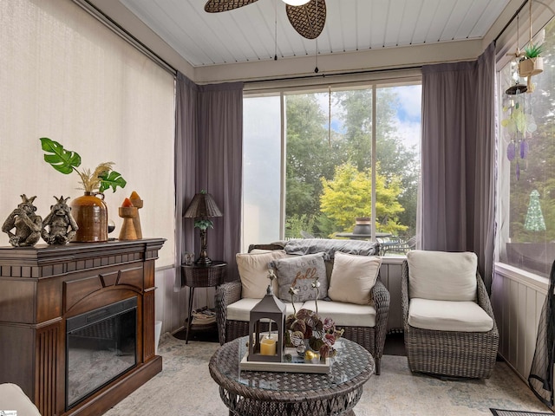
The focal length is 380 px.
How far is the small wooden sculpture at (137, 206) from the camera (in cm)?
283.0
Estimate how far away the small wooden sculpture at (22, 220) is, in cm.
189.9
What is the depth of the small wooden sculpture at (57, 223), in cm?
206.8
